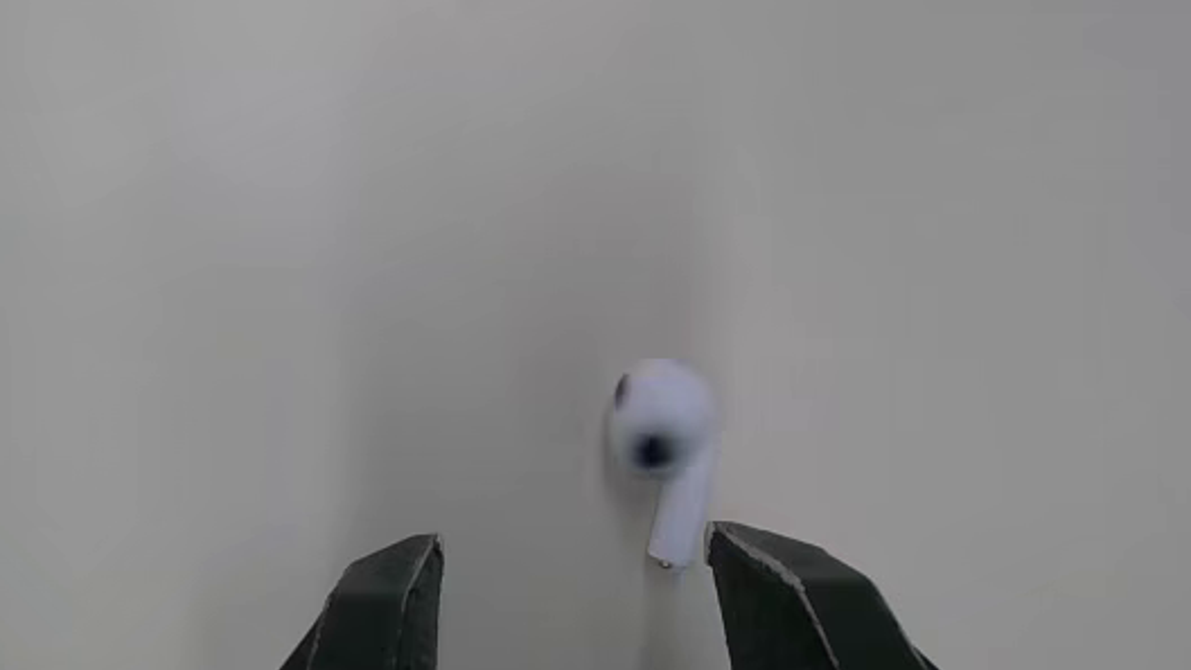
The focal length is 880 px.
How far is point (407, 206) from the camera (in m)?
0.116
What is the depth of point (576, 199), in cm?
11.6
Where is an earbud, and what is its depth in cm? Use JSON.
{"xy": [664, 411], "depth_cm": 11.1}
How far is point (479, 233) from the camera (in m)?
0.116
